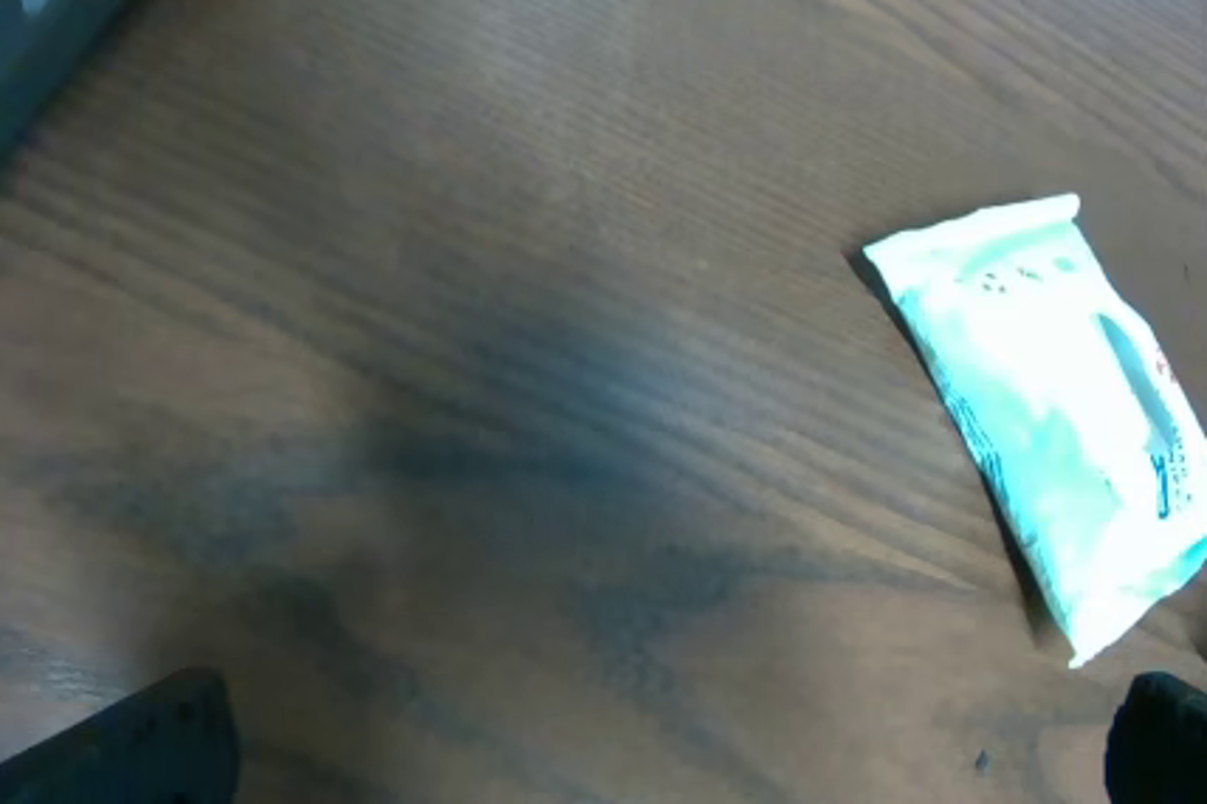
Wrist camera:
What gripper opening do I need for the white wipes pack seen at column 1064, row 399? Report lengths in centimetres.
5.7 centimetres
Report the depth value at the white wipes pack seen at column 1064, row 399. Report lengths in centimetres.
23.6 centimetres
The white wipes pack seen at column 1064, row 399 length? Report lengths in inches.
4.5 inches
